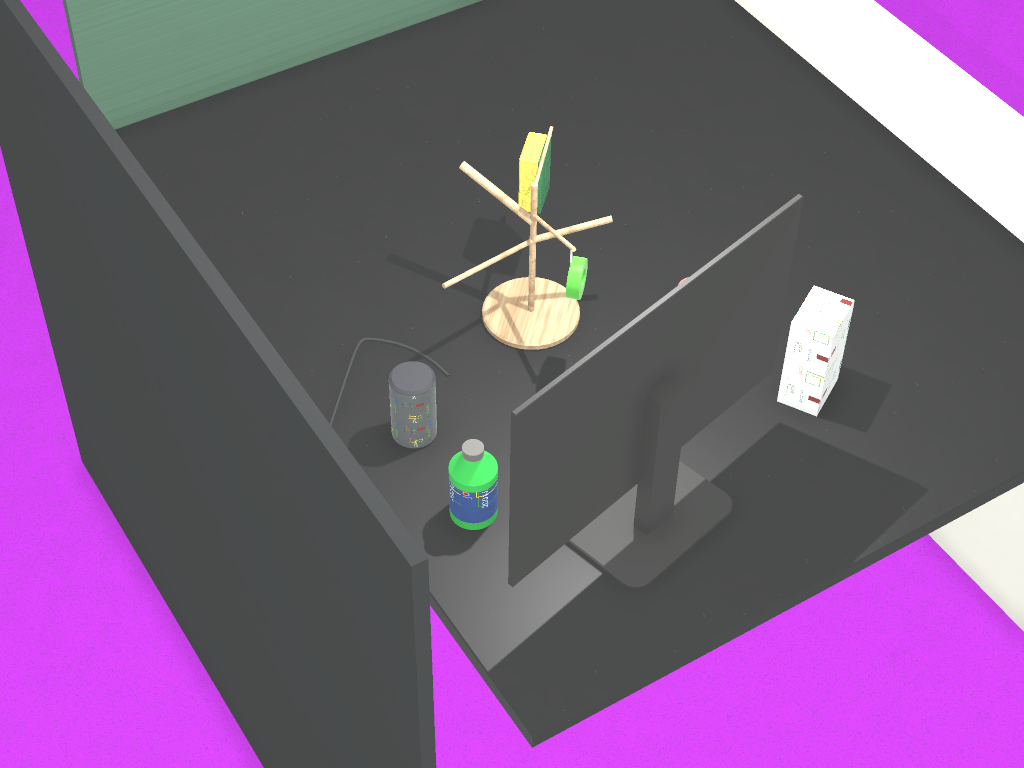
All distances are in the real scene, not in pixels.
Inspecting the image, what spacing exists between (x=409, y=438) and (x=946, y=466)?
776mm

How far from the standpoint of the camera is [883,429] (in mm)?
2593

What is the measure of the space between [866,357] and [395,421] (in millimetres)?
734

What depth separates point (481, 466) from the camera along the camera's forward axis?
93.92 inches

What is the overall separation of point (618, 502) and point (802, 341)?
13.85 inches

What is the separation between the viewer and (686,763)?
3.105m

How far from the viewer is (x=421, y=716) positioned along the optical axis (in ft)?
6.646

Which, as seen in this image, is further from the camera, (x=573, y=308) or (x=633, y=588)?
(x=573, y=308)

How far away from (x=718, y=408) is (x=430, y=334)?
0.499 meters

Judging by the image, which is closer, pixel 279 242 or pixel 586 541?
pixel 586 541

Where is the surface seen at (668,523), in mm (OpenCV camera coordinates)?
(218, 194, 2456)

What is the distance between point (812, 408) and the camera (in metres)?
2.601

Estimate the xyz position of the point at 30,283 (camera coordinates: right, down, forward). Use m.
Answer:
(-1.068, -0.223, 3.909)

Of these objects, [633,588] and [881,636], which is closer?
[633,588]

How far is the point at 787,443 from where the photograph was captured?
2.572 meters

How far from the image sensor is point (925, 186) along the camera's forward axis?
296.5 cm

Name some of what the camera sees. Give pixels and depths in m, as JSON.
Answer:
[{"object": "monitor", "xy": [648, 418], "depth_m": 2.281}]

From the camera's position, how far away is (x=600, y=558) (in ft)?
7.918
